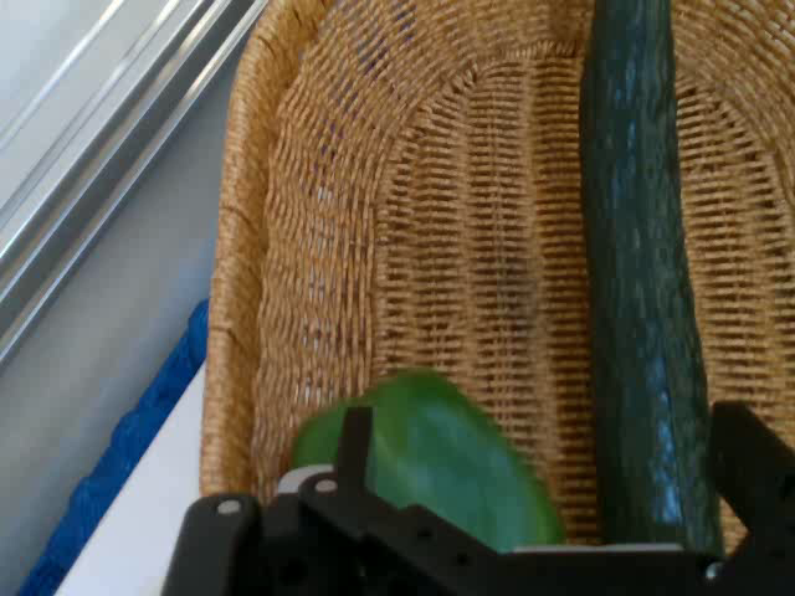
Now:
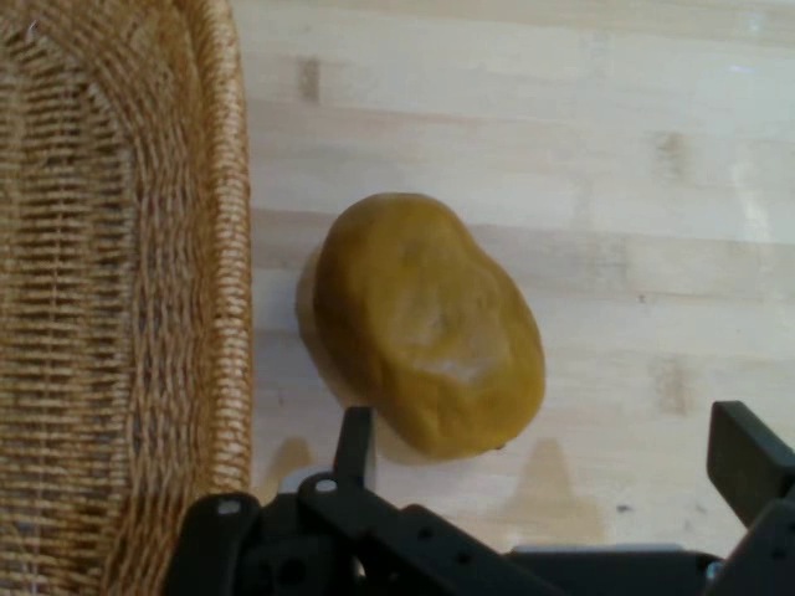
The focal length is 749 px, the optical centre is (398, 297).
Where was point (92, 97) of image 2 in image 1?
[726, 113]
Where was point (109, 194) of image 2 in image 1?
[764, 193]
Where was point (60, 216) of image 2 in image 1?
[724, 213]
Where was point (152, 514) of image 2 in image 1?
out of view
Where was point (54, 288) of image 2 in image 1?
[735, 273]
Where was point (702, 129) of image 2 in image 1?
out of view
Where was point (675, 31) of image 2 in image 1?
out of view
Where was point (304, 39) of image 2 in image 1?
out of view
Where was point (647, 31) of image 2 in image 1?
out of view
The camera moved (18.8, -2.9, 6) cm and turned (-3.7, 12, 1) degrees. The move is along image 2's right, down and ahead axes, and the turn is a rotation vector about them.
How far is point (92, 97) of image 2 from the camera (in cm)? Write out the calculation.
Match in image 1: (726, 113)
Lens distortion: small
Without the rotation = (726, 113) rotated by (3.7, -12, -1) degrees = (553, 70)
Shift in x = 553 - 92 = 461 px
Pixels from centre = 553 - 398 = 155 px
Depth = (focal length * move right - pixels from centre * move ahead) / shift = (749 * 18.8 - 155 * 6) / 461 = (14081.2 - 930) / 461 = 13151.2 / 461 = 28.5 cm
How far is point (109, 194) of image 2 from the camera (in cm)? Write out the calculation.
Match in image 1: (764, 193)
Lens distortion: small
Without the rotation = (764, 193) rotated by (3.7, -12, -1) degrees = (586, 148)
Shift in x = 586 - 109 = 477 px
Pixels from centre = 586 - 398 = 188 px
Depth = (focal length * move right - pixels from centre * move ahead) / shift = (749 * 18.8 - 188 * 6) / 477 = (14081.2 - 1128) / 477 = 12953.2 / 477 = 27.2 cm
